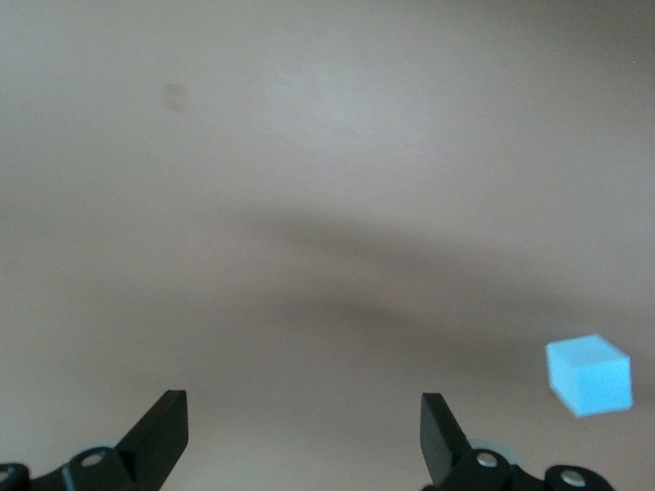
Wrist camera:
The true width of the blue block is 88 mm.
